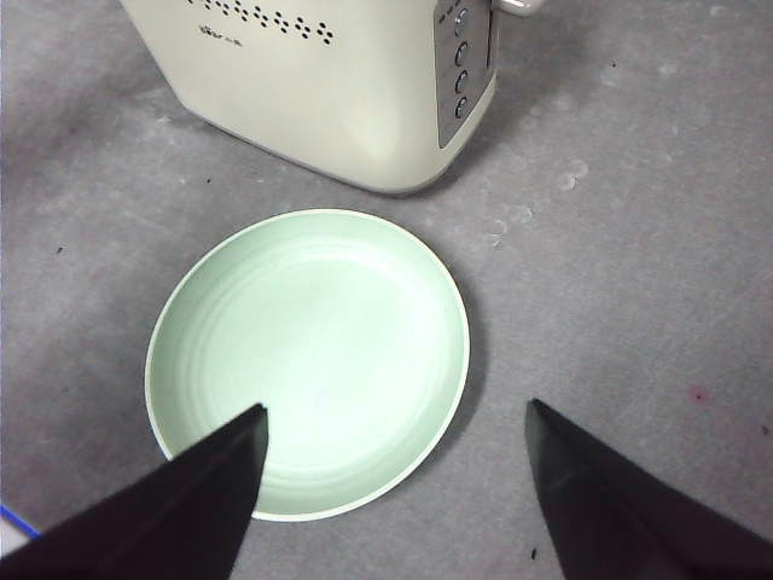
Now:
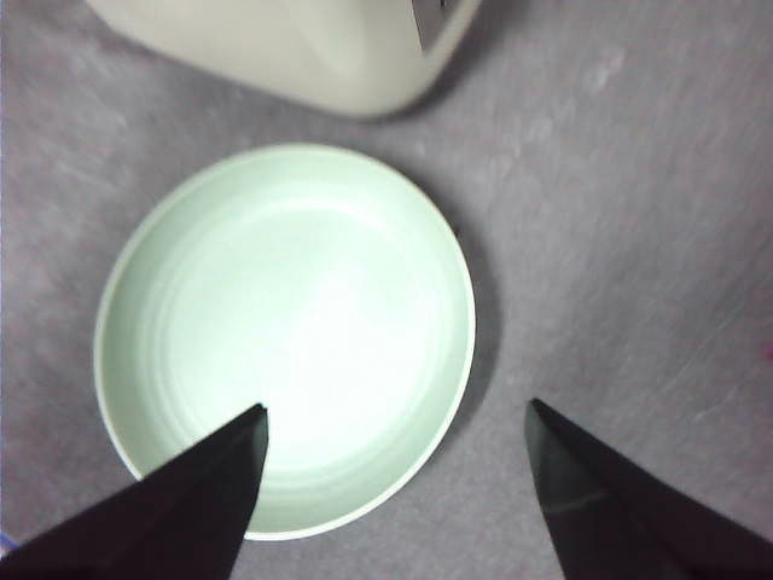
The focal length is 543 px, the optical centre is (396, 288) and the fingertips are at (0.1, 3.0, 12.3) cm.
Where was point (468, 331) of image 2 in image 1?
[463, 360]
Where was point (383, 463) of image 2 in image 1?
[384, 467]
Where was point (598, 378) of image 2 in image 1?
[564, 408]
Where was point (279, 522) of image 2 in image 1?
[293, 509]
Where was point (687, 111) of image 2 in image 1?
[635, 211]
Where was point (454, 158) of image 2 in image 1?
[455, 231]
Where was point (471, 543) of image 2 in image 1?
[455, 541]
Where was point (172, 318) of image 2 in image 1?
[211, 339]
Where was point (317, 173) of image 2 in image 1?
[346, 230]
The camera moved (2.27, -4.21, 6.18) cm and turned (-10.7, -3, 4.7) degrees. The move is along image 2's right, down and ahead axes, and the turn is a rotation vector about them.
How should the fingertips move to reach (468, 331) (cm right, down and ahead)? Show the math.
Match in image 1: (463, 360)
Lens distortion: small
Corrected for the turn = (463, 360) rotated by (10.7, 3, -4.7) degrees = (493, 251)
Shift in y = 251 - 331 = -80 px
Pixels from centre = 251 - 288 = -37 px
Depth = (focal length * move down - pixels from centre * move ahead) / shift = (543 * (-4.21) - (-37) * 6.18) / (-80) = (-2286.03 - (-228.66)) / (-80) = -2057.37 / (-80) = 25.7 cm
Right of the camera = (x - centre x) * depth / focal length = (468 - 396) * 25.7 / 543 = 3.4 cm
Down from the camera = (y - centre y) * depth / focal length = (331 - 288) * 25.7 / 543 = 2.0 cm
From the fingertips = (right, down, depth) - fingertips = (3.4, 2.0, 25.7) - (0.1, 3.0, 12.3) = (3.3, -1.0, 13.4) cm
Between the fingers? no
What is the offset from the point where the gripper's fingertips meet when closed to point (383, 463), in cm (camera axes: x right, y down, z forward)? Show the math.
Match in image 1: (384, 467)
Lens distortion: small
Corrected for the turn = (384, 467) rotated by (10.7, 3, -4.7) degrees = (422, 359)
Shift in y = 359 - 463 = -104 px
Pixels from centre = 359 - 288 = 71 px
Depth = (focal length * move down - pixels from centre * move ahead) / shift = (543 * (-4.21) - 71 * 6.18) / (-104) = (-2286.03 - 438.78) / (-104) = -2724.81 / (-104) = 26.2 cm
Right of the camera = (x - centre x) * depth / focal length = (383 - 396) * 26.2 / 543 = -0.6 cm
Down from the camera = (y - centre y) * depth / focal length = (463 - 288) * 26.2 / 543 = 8.4 cm
From the fingertips = (right, down, depth) - fingertips = (-0.6, 8.4, 26.2) - (0.1, 3.0, 12.3) = (-0.7, 5.4, 13.9) cm
Between the fingers? no
